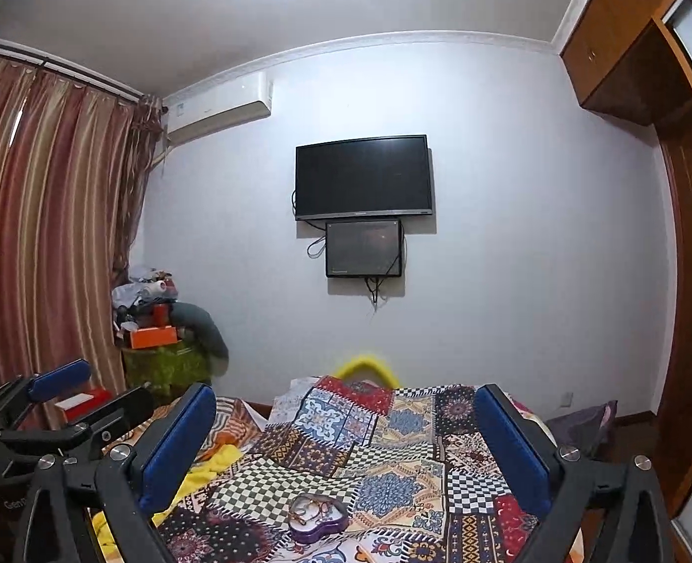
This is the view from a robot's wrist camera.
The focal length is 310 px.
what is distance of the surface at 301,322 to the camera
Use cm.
173.4
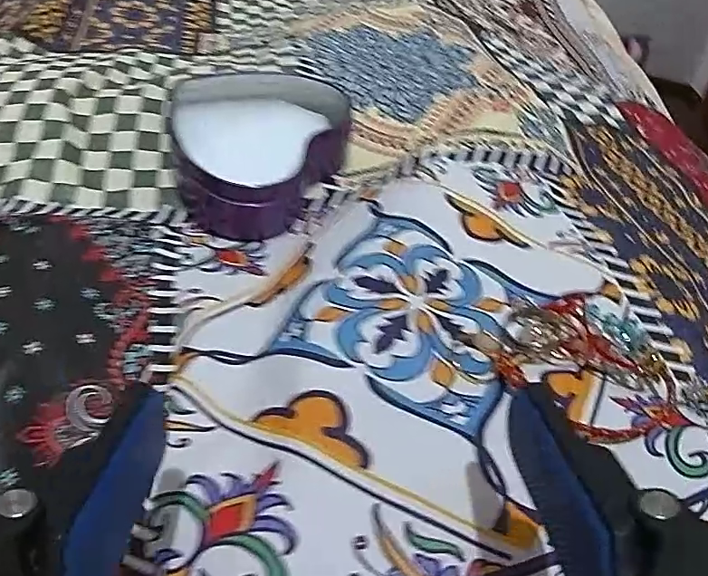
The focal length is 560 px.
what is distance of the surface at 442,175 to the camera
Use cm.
26.5
